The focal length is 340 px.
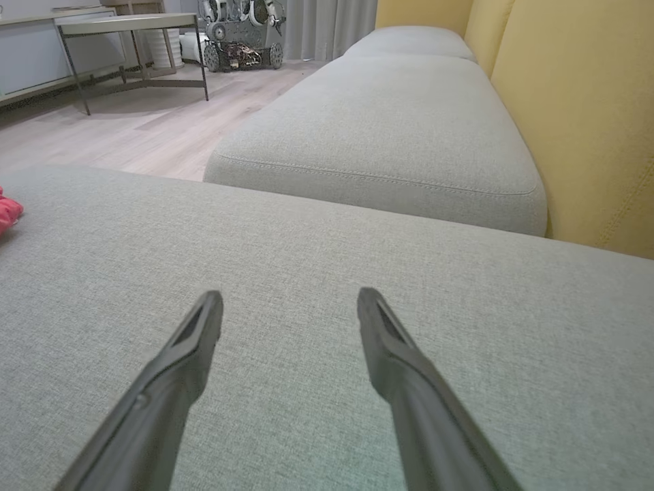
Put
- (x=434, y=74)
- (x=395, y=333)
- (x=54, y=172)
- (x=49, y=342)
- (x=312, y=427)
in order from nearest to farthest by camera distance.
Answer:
1. (x=395, y=333)
2. (x=312, y=427)
3. (x=49, y=342)
4. (x=54, y=172)
5. (x=434, y=74)

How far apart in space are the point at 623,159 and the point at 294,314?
44.6 cm

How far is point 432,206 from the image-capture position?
510 millimetres

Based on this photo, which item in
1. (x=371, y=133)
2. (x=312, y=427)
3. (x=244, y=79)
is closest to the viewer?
(x=312, y=427)

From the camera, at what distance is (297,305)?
0.729 feet

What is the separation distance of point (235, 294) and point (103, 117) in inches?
85.58

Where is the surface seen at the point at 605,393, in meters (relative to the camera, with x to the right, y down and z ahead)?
(0.149, 0.079, 0.187)

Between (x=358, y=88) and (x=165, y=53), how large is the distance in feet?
9.04

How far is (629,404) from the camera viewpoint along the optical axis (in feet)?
0.60

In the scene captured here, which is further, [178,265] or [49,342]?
[178,265]

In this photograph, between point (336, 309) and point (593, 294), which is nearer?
point (336, 309)

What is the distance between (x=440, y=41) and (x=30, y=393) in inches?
80.82

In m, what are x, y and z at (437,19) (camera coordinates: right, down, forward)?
(0.702, -1.458, 2.356)

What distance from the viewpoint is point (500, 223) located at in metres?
0.51

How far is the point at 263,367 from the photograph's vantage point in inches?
7.16

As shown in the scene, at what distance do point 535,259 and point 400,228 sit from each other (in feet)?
0.37

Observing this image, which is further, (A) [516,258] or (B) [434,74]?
(B) [434,74]

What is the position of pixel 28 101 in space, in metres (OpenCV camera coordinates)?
(-2.108, -1.037, 2.163)

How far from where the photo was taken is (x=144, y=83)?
7.138 ft

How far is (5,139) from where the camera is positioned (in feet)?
5.12

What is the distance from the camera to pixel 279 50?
3.10m

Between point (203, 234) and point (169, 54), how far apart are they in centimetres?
324.6

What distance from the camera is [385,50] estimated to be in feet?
4.82
